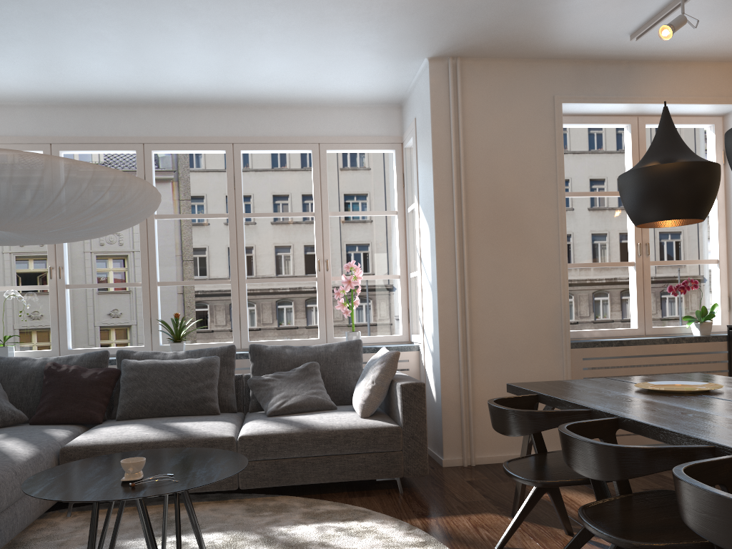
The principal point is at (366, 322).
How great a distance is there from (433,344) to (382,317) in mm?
53352

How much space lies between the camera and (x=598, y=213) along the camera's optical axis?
163ft

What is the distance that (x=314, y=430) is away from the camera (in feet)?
12.0

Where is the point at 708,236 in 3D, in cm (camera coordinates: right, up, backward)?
(2869, 718, -5292)

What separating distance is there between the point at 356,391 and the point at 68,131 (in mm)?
3071

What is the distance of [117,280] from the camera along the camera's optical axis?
192ft

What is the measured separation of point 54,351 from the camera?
4.88m

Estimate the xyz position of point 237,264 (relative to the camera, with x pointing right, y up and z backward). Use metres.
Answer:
(-1.03, 0.46, -5.08)

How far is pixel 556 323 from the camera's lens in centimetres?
444

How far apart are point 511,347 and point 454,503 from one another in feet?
4.36

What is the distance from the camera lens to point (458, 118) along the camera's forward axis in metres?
4.31

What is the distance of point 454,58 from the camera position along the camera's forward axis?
4.31 m

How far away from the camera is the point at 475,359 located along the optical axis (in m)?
4.36

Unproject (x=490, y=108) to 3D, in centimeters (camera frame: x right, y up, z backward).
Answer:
(86, 147, -436)

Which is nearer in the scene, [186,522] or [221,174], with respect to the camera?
[186,522]

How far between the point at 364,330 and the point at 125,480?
183ft

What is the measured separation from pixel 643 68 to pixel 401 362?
276 centimetres

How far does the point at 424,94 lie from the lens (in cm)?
446

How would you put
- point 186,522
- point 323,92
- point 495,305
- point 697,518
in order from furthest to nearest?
point 323,92, point 495,305, point 186,522, point 697,518

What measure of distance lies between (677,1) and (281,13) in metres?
2.24

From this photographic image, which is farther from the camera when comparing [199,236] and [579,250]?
[199,236]

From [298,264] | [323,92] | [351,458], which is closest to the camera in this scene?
[351,458]

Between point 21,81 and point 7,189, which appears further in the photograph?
point 21,81
